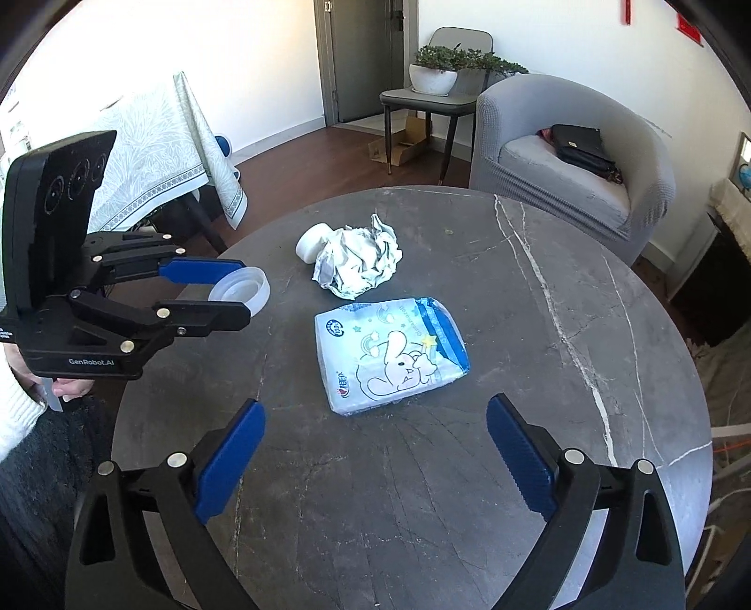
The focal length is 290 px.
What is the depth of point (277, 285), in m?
0.200
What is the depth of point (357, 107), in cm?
197.3
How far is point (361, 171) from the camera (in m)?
1.378
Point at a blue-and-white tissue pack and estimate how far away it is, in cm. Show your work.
Location: (387, 352)
Edges: (320, 368), (457, 327)
Span in pixels = sqrt((457 - 320)^2 + (368 - 327)^2) = 143 px
Physical span: about 7.6 cm
Distance from the camera = focal length * physical span / span in pixels = 290 * 7.6 / 143 = 15.4 cm
